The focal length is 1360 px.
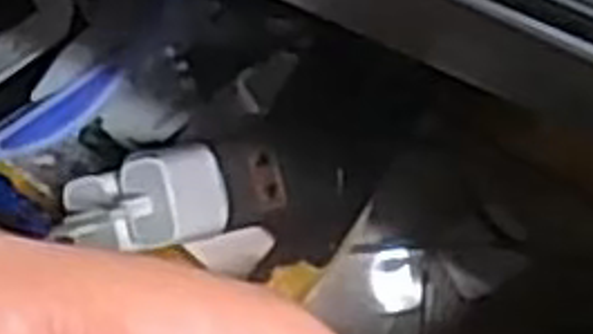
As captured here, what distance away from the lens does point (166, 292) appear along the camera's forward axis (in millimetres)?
166

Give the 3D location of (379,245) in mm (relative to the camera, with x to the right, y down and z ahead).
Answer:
(56, 53, 928)

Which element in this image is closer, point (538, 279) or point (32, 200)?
point (32, 200)

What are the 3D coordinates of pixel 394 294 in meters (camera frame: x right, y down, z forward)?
(0.066, 0.085, 0.924)

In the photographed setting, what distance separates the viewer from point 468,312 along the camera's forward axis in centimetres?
92.2

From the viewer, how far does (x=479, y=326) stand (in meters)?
0.919

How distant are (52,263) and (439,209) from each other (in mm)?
767

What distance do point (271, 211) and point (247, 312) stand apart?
1.631 feet

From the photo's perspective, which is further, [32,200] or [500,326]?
[500,326]

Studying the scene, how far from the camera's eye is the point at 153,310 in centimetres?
16.4

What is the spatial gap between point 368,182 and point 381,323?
26.6cm

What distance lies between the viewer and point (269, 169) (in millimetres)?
667

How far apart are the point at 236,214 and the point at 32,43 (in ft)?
0.424

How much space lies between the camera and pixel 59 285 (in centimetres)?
16.0

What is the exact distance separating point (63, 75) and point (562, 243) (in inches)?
16.06

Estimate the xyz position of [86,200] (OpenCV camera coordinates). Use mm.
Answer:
(-102, 16, 658)

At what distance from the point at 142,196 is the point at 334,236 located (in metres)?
0.099

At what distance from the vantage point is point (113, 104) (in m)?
0.719

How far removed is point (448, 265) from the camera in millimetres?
921

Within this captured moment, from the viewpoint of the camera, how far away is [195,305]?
168mm

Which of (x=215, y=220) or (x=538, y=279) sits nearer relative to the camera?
(x=215, y=220)
